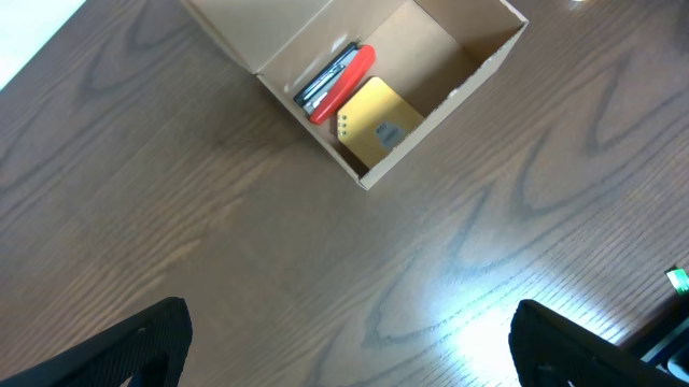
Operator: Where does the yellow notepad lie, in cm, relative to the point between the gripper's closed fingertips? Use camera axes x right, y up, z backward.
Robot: (3.6, 11.5, -28.3)
